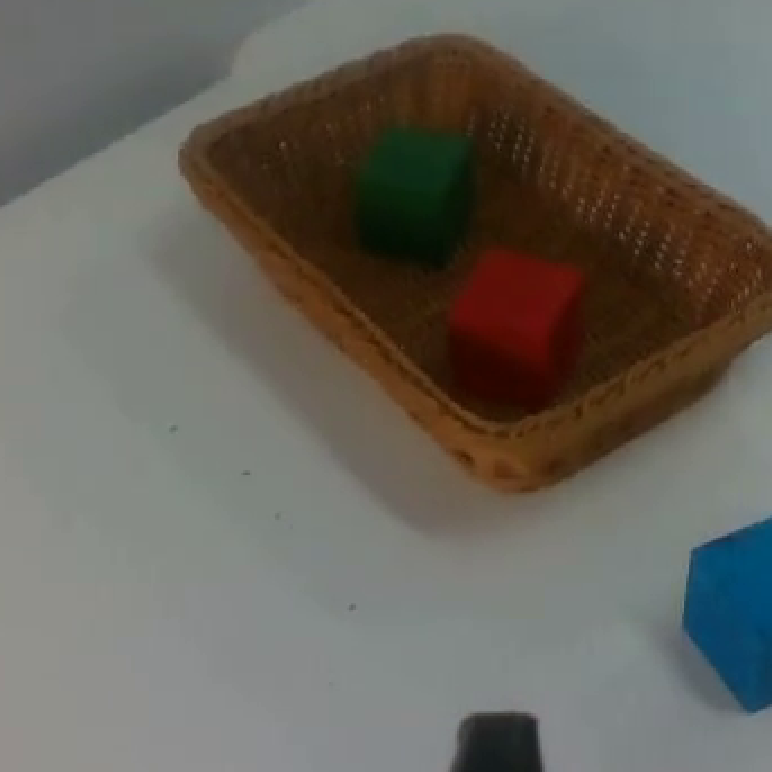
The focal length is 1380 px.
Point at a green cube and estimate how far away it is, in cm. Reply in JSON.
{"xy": [415, 183], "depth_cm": 68.9}
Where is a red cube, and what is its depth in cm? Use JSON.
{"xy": [514, 325], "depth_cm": 61.2}
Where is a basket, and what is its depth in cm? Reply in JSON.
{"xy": [694, 280], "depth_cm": 67.8}
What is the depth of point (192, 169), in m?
0.700
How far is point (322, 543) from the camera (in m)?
0.607
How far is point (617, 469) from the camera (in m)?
0.631
